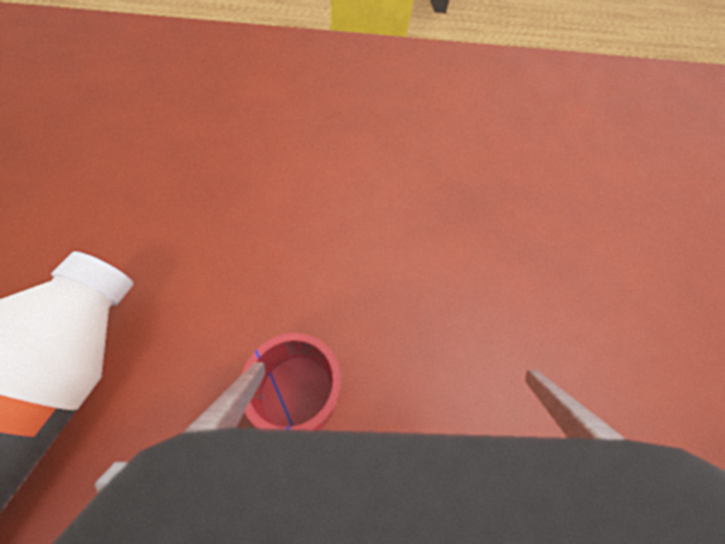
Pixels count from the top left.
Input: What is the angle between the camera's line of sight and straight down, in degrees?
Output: 31°
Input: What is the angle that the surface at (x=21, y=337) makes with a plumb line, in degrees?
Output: 48°
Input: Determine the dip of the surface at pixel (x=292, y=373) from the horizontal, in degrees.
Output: 0°
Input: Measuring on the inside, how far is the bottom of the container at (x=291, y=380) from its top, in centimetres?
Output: 3.1 centimetres
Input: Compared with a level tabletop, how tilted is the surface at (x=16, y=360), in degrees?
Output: 40°
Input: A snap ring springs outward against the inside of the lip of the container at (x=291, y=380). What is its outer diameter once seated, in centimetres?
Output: 3.7 centimetres
